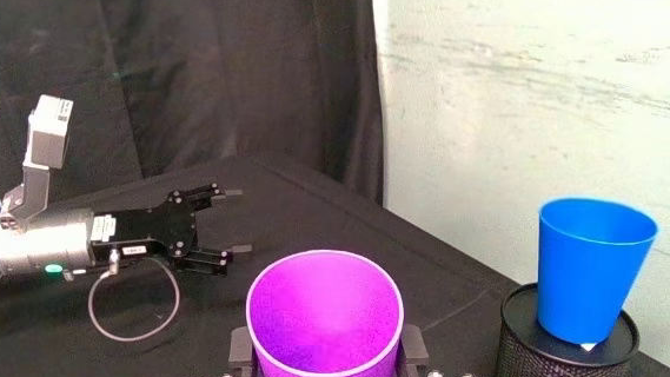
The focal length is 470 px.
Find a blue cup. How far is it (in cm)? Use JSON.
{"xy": [591, 268], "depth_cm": 26.9}
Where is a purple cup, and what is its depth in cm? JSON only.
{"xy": [325, 352], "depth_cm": 18.1}
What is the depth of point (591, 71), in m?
0.630
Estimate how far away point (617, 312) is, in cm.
29.0
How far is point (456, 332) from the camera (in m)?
0.450
